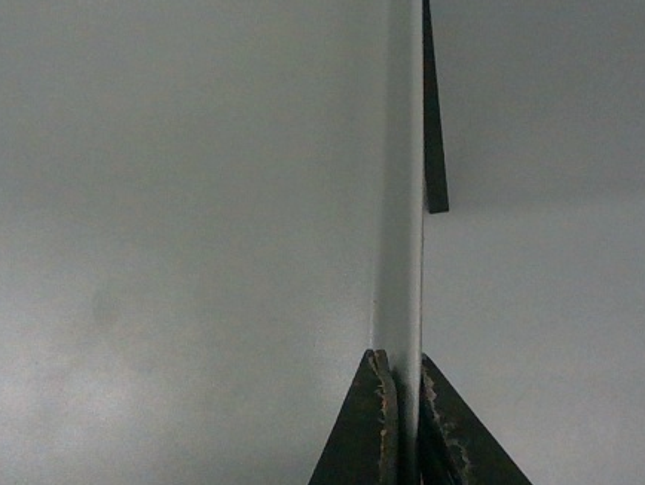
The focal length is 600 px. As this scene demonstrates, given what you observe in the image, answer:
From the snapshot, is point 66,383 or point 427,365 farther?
point 66,383

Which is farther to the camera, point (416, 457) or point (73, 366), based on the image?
point (73, 366)

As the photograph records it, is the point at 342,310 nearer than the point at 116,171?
Yes

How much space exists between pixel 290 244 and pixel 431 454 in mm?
54

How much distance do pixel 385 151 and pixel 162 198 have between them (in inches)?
1.96

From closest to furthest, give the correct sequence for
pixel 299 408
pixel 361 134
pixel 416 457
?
pixel 416 457 < pixel 299 408 < pixel 361 134

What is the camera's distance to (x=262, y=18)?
0.149 m

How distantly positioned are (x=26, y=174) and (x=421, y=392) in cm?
10.7

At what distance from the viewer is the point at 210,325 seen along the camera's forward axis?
0.116 metres

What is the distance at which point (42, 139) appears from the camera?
0.144m

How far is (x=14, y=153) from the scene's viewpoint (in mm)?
144

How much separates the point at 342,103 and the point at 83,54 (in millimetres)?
72

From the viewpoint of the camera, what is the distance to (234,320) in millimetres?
115

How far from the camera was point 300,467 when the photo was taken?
3.78 inches

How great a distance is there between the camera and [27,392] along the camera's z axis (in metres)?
0.119

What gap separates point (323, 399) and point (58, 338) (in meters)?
0.057

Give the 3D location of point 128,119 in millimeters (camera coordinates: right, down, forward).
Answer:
(-46, -29, 143)

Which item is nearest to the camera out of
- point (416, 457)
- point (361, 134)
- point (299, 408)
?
point (416, 457)

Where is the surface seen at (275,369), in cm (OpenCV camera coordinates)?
(-0.8, 2.3, 10.9)

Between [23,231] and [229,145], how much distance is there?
50mm

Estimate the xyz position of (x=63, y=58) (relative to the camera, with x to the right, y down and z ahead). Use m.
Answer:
(-0.067, -0.048, 0.155)

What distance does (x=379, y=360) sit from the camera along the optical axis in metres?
0.092

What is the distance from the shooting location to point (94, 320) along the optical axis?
12.1cm
